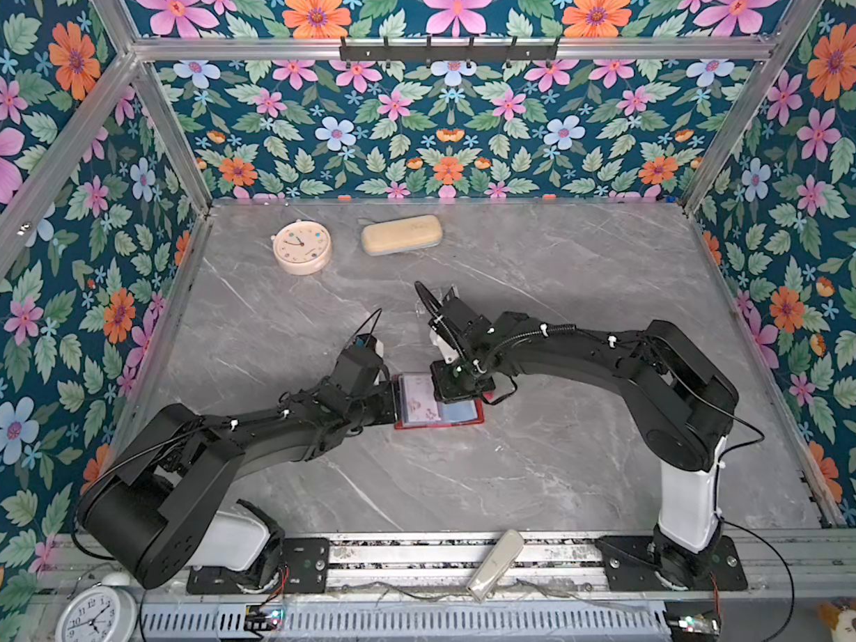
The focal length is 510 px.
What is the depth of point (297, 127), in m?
1.109
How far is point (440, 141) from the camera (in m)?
1.141
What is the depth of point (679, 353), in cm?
52.7
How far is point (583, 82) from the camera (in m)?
1.022
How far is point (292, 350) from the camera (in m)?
1.000
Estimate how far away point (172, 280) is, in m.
1.154
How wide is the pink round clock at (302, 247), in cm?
12.8
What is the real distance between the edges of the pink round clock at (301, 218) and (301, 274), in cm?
13.3
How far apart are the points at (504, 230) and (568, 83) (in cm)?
34.5
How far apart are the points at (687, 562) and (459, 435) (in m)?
0.368
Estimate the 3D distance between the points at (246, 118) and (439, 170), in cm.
44.1
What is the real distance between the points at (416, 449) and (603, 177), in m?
0.764
